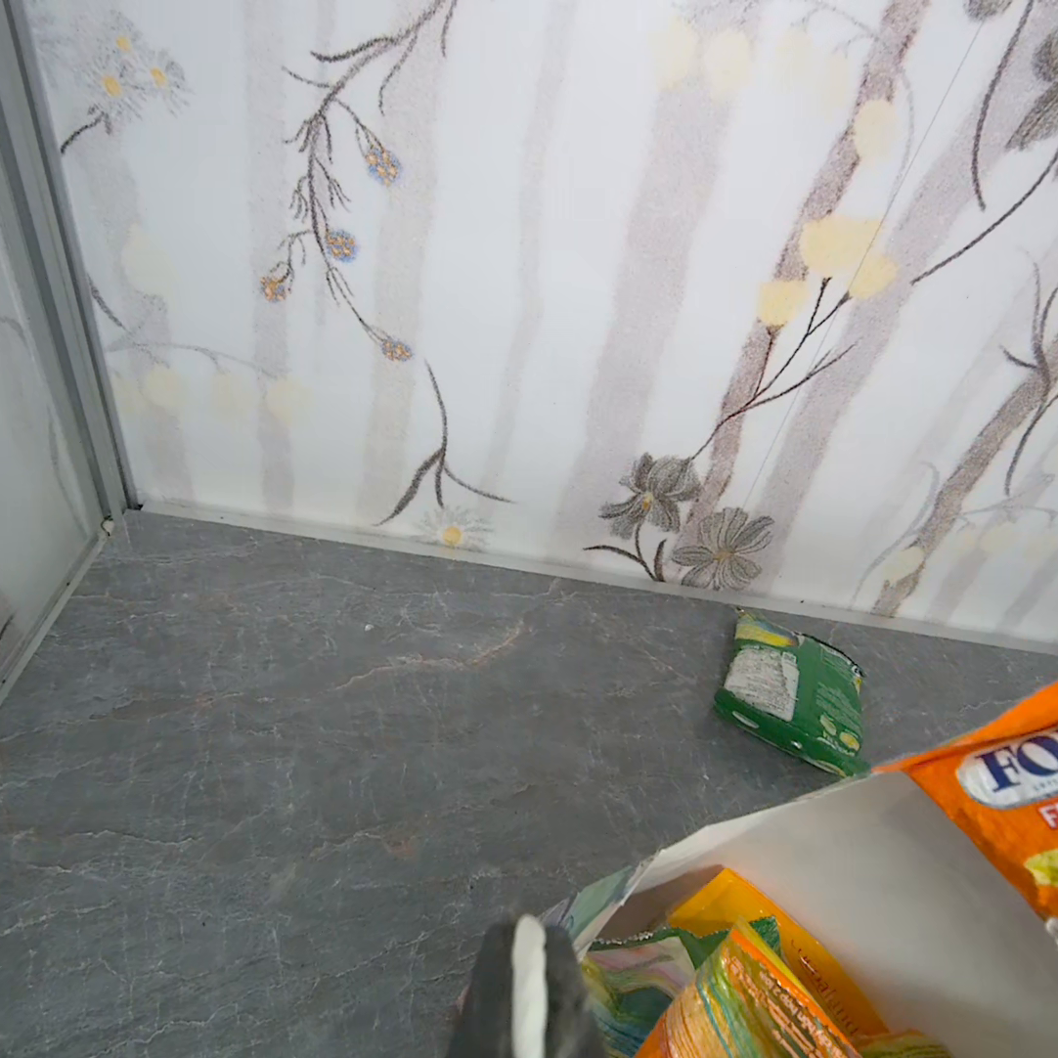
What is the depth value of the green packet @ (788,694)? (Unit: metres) 0.557 m.
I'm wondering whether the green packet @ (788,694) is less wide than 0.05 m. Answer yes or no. No.
